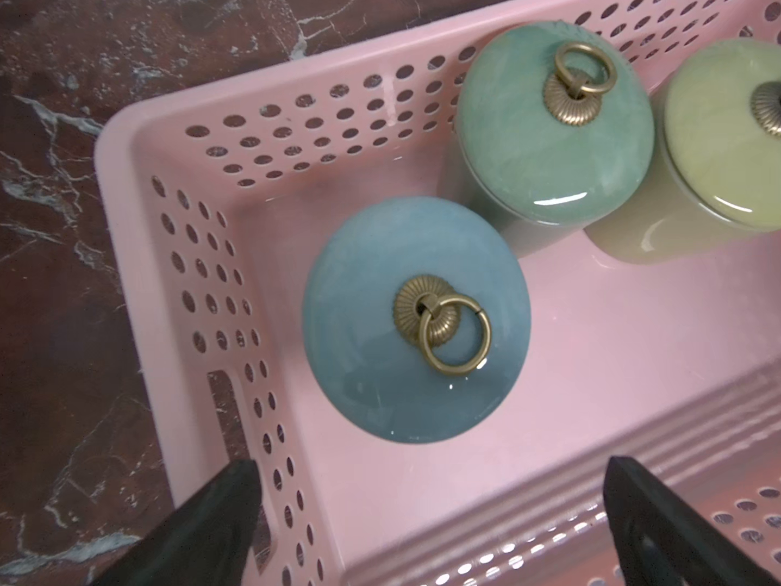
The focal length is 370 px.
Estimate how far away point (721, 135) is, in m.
0.140
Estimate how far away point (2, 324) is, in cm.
19.3
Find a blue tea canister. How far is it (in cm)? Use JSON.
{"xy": [416, 307], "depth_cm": 11.5}
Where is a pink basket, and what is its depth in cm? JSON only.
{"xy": [734, 366], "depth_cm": 22.2}
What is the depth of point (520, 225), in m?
0.148
